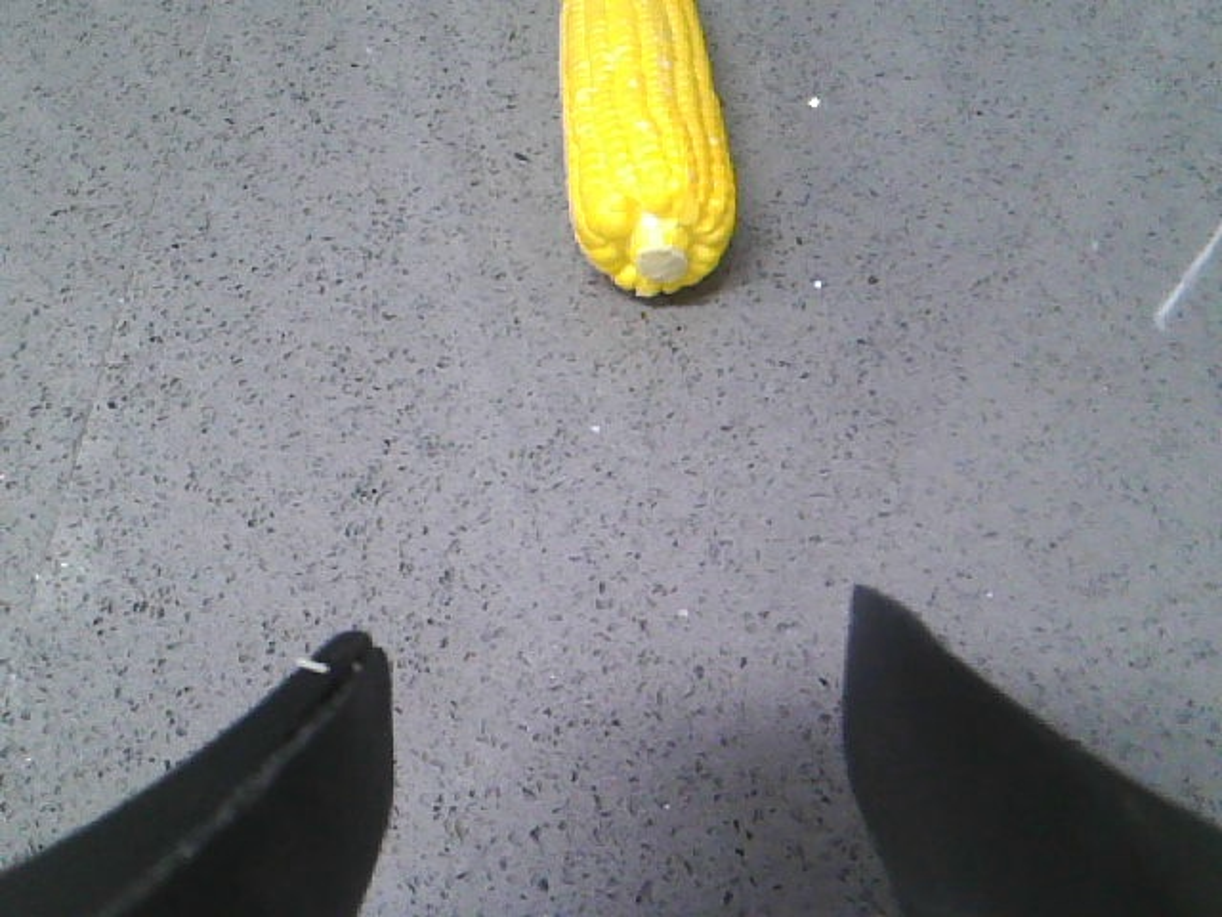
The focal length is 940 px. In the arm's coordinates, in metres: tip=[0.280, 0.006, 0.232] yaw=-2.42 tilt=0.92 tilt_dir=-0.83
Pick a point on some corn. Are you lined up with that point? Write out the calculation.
Corn: pixel (646, 148)
Where the gripper would land if lowered straight down: (647, 853)
Error right in the image ≈ 0.007 m
Error up in the image ≈ 0.175 m
Image right, in the arm's axes = (cos(yaw), sin(yaw)) = (cos(-2.42), sin(-2.42)) = (-0.751, -0.661)
Image up, in the arm's axes = (-sin(yaw), cos(yaw)) = (0.661, -0.751)
Move = error right × image right + error up × image up = 0.007 × (-0.751, -0.661) + 0.175 × (0.661, -0.751) = (0.110, -0.136) m
Goal = tip + move = (0.280, 0.006) + (0.110, -0.136) = (0.390, -0.130) m
Distance to move = √(0.110² + (-0.136)²) = 0.175 m
Lined up (within 0.02 m)? 0.175 ≥ 0.02, so no
